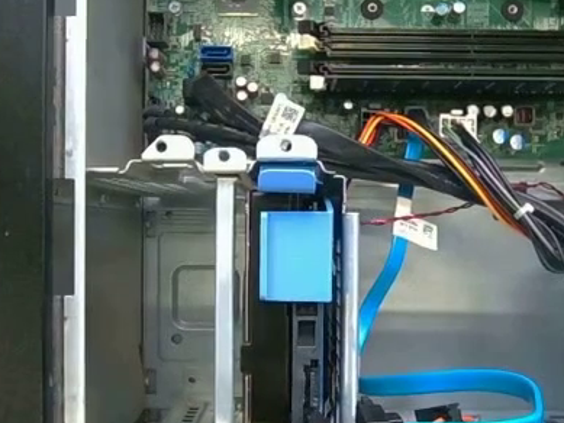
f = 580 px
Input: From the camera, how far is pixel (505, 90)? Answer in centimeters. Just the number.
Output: 29.5
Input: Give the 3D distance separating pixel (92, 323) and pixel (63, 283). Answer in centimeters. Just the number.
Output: 7.6
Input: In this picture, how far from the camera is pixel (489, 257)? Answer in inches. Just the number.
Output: 12.8
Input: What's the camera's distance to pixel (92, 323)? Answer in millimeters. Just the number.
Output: 226
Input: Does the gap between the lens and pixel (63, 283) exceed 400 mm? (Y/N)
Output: N
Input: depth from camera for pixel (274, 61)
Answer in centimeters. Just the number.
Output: 30.6
